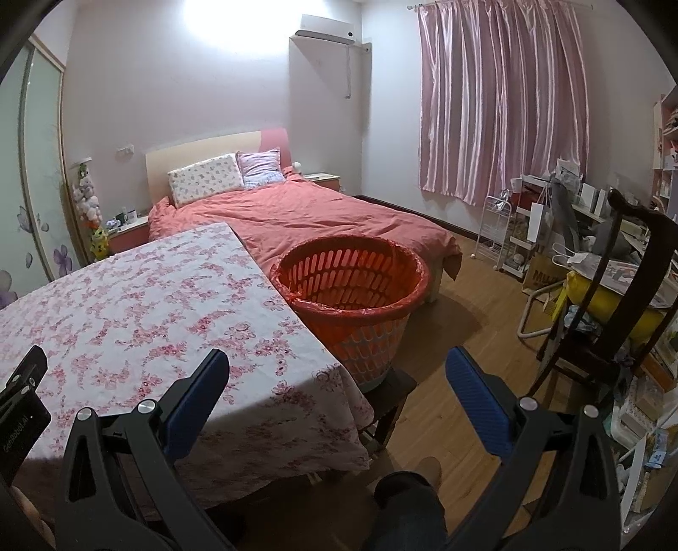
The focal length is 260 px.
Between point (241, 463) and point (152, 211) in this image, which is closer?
point (241, 463)

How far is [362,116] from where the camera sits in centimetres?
292.2

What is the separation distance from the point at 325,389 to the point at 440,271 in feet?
4.36

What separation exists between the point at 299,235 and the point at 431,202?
1987mm

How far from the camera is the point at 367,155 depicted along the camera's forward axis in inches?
123.48

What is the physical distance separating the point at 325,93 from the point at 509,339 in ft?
9.90

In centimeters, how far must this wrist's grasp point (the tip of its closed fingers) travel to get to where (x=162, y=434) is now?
9.3

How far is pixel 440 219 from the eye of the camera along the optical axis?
266.2cm

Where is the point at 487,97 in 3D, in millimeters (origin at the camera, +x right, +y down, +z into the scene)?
(1297, -1576, 1615)

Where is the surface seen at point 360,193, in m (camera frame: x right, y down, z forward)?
(0.289, -1.141, 3.443)

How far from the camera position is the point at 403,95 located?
237.8cm

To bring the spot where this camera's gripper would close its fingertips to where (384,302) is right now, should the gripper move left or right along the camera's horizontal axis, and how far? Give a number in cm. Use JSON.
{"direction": "right", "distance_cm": 10.0}

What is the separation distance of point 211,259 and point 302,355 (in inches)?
12.11

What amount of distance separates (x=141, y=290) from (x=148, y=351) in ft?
0.58

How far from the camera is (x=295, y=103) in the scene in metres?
2.37

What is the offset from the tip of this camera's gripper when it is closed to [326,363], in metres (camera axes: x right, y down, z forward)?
(-0.014, 0.051, 0.124)

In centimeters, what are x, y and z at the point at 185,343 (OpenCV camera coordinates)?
(-18.7, 8.1, 26.9)

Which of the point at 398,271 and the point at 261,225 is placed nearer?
the point at 398,271

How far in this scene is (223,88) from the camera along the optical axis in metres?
1.84

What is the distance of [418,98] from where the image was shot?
225.8 cm

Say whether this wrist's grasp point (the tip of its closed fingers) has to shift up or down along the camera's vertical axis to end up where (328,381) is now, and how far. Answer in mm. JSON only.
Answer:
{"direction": "down", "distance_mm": 68}

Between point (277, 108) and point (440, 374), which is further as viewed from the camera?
point (277, 108)

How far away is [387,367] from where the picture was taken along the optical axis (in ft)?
1.61

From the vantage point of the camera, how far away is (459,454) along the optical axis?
2.316 feet

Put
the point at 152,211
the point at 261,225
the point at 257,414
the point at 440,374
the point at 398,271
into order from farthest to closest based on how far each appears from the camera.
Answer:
the point at 152,211
the point at 261,225
the point at 440,374
the point at 398,271
the point at 257,414

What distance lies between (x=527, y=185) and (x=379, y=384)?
189.7 cm

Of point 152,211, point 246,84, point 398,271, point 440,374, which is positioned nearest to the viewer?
point 398,271
